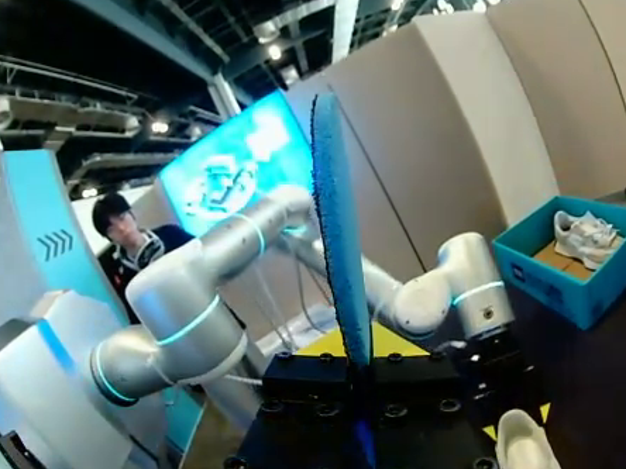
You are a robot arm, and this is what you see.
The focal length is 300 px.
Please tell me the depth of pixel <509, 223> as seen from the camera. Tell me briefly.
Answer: Pixel <509, 223> lies at roughly 5.4 feet from the camera.
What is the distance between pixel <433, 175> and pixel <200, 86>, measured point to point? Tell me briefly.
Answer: Straight-line distance, pixel <433, 175> to pixel <200, 86>: 19.8 feet.
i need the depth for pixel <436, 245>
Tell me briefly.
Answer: The z-distance from the camera to pixel <436, 245> is 6.5 feet.
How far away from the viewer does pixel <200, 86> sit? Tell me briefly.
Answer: Pixel <200, 86> is at a depth of 19.1 feet.
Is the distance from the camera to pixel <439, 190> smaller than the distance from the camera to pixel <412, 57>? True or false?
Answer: False
